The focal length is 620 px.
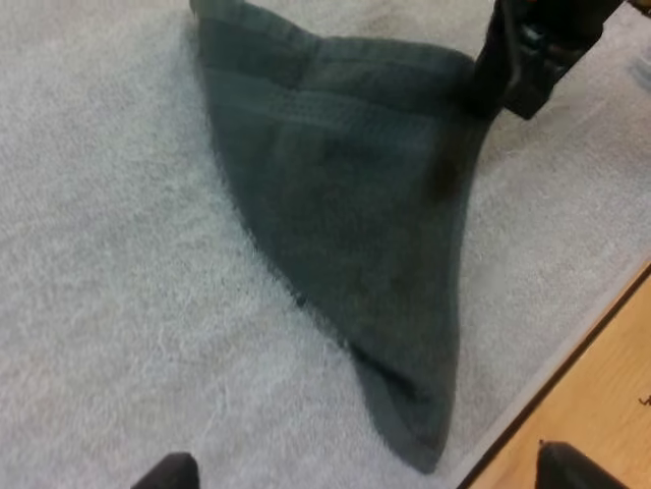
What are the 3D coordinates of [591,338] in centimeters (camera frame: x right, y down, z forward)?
(15.7, 5.1, 38.8)

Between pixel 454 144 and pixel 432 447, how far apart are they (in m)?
0.200

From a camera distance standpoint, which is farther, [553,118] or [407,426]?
[553,118]

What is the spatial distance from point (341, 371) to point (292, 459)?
0.179 ft

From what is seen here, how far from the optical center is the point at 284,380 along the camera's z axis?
334 millimetres

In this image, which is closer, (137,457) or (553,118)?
(137,457)

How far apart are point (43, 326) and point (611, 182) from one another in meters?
0.379

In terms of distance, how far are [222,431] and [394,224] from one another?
0.156m

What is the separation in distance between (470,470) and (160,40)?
329 millimetres

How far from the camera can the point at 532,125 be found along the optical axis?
0.453 metres

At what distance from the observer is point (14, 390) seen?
30.5 centimetres

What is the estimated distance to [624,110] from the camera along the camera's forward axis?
48.1 cm

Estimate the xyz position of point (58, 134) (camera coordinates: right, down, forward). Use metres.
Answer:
(-0.163, -0.071, 0.365)

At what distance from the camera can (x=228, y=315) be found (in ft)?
1.123

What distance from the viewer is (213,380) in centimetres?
32.6

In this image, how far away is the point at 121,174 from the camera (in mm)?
362

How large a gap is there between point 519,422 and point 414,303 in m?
0.089

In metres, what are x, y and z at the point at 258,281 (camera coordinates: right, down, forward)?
(-0.045, 0.015, 0.354)

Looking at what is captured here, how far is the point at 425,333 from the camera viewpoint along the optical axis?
35.3 centimetres

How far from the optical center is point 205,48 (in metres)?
0.402
